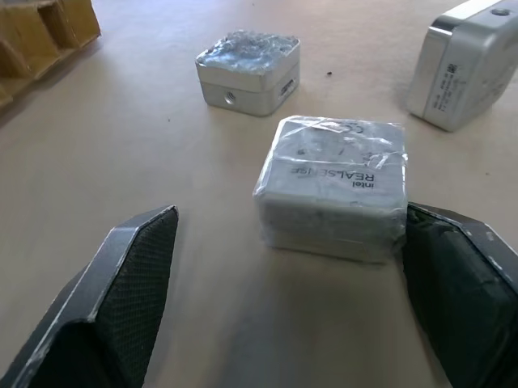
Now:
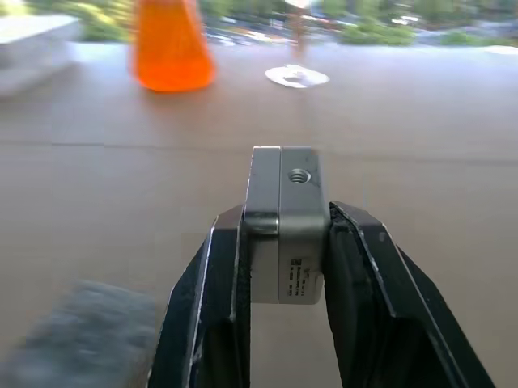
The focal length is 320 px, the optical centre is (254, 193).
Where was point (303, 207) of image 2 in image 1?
moved
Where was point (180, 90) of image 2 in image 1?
out of view
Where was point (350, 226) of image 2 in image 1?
on the gripper
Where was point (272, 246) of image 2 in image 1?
moved
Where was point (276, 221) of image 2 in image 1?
moved
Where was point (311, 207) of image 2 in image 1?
moved
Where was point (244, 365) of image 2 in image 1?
on the gripper
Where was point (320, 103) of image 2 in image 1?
out of view
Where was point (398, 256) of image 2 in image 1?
on the gripper
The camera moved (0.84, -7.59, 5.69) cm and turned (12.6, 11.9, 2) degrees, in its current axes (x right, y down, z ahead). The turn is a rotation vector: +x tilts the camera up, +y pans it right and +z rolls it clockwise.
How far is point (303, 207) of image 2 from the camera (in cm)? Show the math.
In image 1: it moved, so can't triangulate
Depth: about 8.4 cm
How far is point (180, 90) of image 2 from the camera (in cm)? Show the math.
In image 1: out of view, so can't triangulate
Depth: about 37.0 cm
